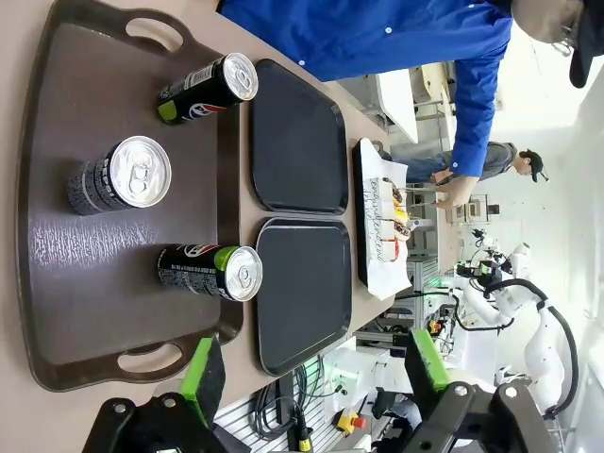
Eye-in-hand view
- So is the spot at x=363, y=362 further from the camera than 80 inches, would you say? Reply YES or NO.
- NO.
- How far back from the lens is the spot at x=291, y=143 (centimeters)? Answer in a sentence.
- The estimated depth of the spot at x=291, y=143 from the camera is 60.3 centimeters.
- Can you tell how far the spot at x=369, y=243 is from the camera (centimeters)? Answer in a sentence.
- The camera is separated from the spot at x=369, y=243 by 81.7 centimeters.
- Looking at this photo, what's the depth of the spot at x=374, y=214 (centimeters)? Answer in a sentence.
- The spot at x=374, y=214 lies at roughly 85.3 centimeters from the camera.
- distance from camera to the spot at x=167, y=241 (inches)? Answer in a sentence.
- The spot at x=167, y=241 has a depth from the camera of 14.8 inches.
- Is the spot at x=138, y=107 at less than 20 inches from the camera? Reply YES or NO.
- YES.
